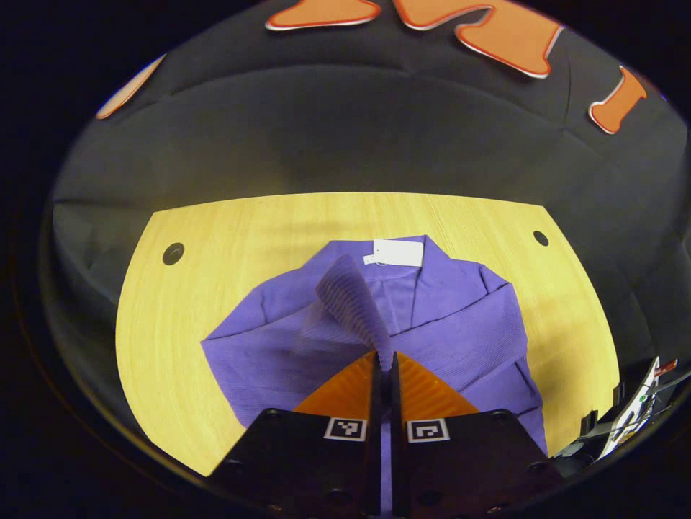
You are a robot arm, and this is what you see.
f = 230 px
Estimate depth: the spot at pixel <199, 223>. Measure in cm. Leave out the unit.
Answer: 45.1
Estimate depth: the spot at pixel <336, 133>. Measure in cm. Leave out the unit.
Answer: 33.3
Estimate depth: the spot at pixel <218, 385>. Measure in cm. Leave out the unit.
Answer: 26.7
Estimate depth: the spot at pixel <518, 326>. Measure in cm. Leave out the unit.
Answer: 29.9
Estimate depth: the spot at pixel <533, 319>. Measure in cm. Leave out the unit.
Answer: 32.4
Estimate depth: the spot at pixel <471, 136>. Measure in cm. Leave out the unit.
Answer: 31.8
